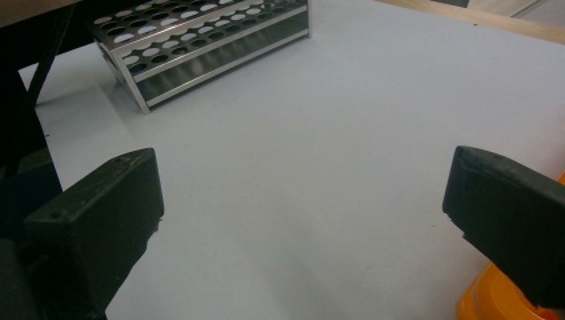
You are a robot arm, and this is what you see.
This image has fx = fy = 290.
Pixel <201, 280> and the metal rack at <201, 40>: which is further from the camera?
metal rack at <201, 40>

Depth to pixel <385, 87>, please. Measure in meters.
0.300

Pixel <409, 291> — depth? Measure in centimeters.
16.2

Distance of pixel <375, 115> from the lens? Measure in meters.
0.271

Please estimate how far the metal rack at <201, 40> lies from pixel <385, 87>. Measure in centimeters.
20.7

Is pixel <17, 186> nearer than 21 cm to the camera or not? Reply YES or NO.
NO

